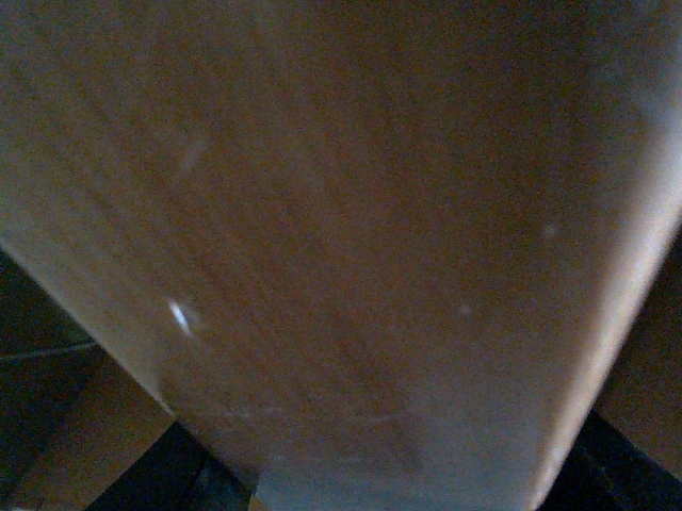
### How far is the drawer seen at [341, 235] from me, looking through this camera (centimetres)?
The drawer seen at [341, 235] sits about 4.3 centimetres away.

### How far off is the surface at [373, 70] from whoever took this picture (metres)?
It's roughly 0.035 metres from the lens.

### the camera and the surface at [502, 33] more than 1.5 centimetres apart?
Yes

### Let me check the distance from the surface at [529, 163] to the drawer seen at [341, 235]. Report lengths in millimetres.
Just about 18 millimetres.

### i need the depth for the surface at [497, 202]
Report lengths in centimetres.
It's about 3.9 centimetres away.

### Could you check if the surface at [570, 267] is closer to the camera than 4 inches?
Yes

